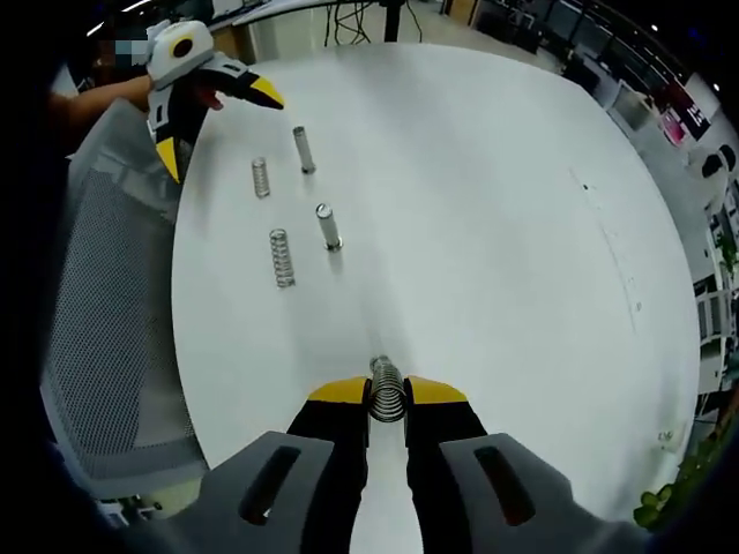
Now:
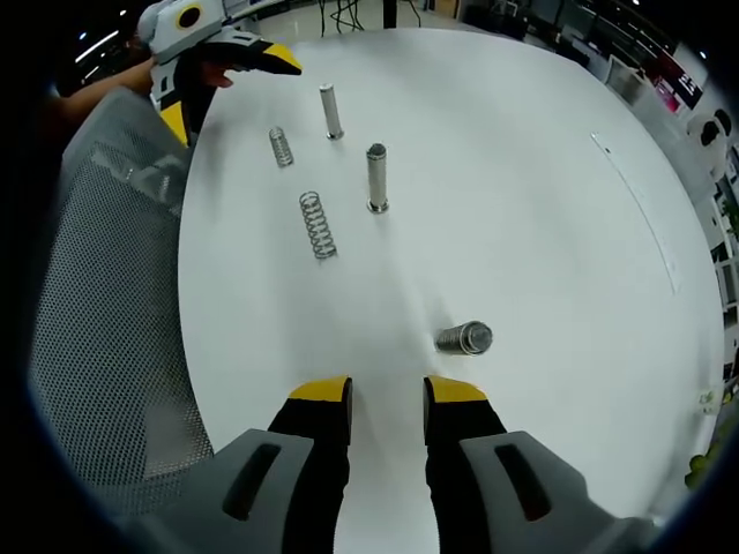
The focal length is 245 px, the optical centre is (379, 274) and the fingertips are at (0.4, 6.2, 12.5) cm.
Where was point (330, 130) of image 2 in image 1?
[304, 166]
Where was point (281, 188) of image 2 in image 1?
[257, 218]
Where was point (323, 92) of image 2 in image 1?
[297, 133]
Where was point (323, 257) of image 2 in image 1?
[283, 286]
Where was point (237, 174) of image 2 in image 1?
[223, 198]
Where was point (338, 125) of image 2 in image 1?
[311, 162]
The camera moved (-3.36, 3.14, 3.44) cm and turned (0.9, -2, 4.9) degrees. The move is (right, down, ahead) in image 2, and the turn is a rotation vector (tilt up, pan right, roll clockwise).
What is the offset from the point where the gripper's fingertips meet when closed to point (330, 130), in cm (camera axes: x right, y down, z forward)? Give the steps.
In image 1: (304, 166)
Lens distortion: too large to triangulate
Depth by eye ≈ 19.9 cm
Right of the camera ≈ -4.5 cm
Down from the camera ≈ -13.5 cm
Offset = (right, down, depth) − fingertips = (-4.5, -13.5, 19.9) − (0.4, 6.2, 12.5) = (-4.9, -19.7, 7.4) cm
Between the fingers? no
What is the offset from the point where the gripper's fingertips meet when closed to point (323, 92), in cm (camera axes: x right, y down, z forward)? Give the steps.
In image 1: (297, 133)
Lens distortion: too large to triangulate
Depth by eye ≈ 15.5 cm
Right of the camera ≈ -4.5 cm
Down from the camera ≈ -14.7 cm
Offset = (right, down, depth) − fingertips = (-4.5, -14.7, 15.5) − (0.4, 6.2, 12.5) = (-4.9, -20.9, 3.0) cm
Between the fingers? no
